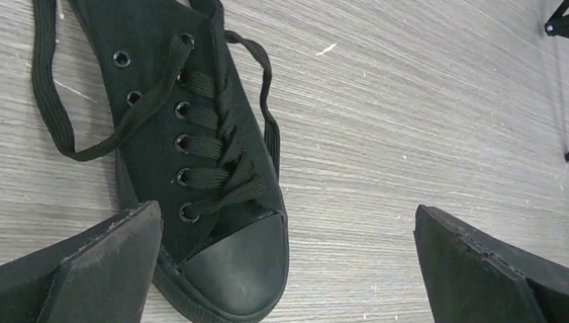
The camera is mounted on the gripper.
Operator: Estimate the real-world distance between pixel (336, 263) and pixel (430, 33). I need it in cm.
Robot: 25cm
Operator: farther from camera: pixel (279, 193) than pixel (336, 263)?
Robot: No
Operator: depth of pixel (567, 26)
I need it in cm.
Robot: 56cm
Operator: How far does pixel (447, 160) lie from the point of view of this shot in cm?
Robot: 41cm
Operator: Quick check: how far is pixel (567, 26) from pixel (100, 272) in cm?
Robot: 65cm
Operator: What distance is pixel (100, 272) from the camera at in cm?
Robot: 10cm
